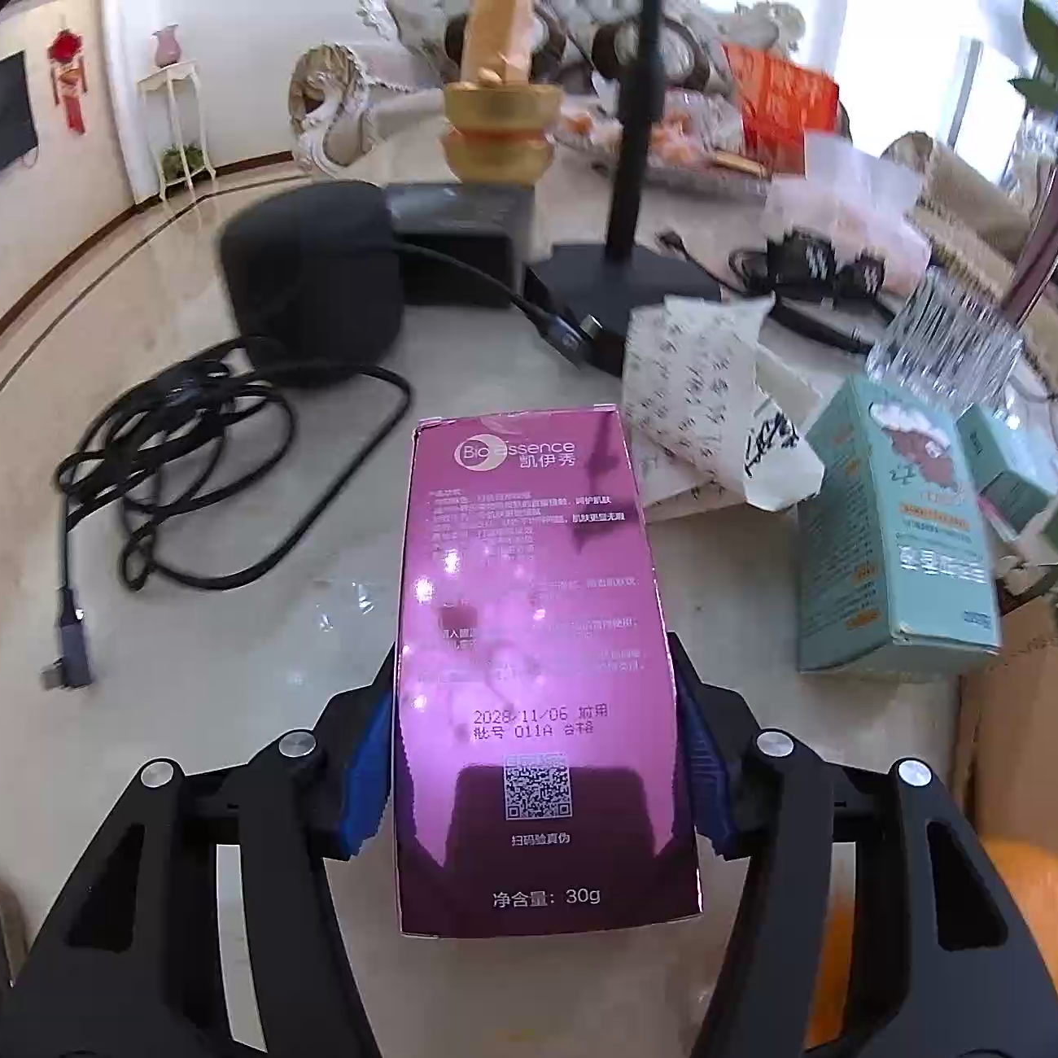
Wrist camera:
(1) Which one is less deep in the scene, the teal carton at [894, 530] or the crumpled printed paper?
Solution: teal carton
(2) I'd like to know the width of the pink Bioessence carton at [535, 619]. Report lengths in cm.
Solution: 5.8
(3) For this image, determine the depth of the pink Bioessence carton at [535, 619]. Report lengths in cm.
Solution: 10.5
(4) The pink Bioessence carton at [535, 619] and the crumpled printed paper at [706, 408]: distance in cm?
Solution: 7.9
